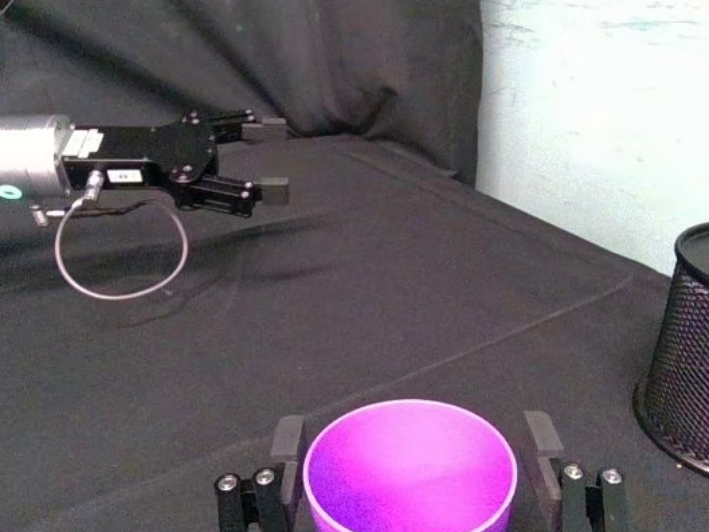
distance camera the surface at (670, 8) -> 61.4 centimetres
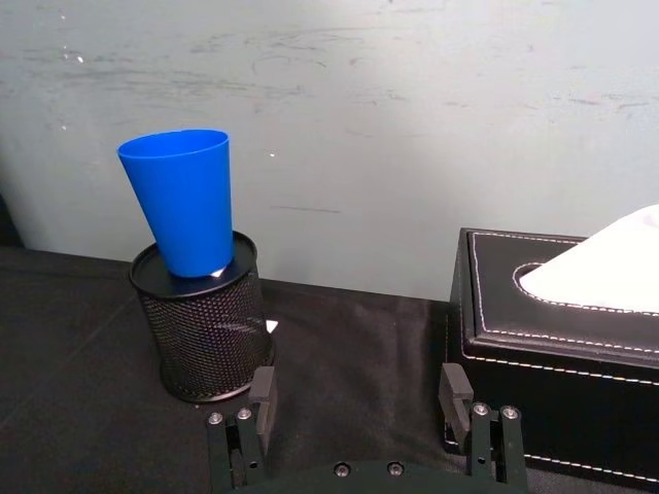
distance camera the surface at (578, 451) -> 22.5 centimetres
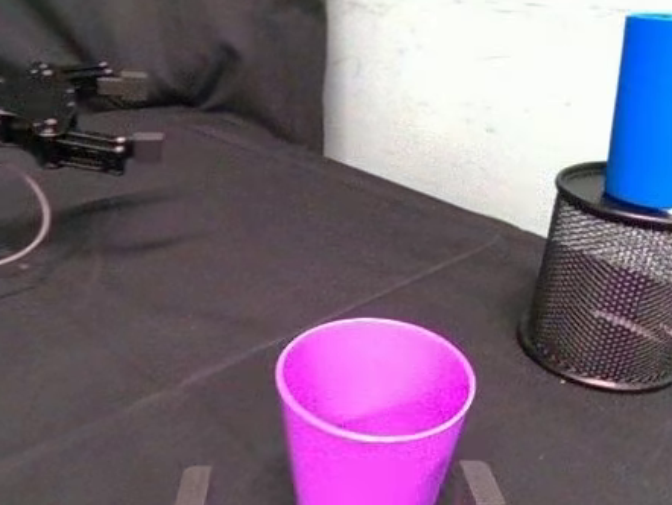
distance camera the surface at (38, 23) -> 72.5 centimetres
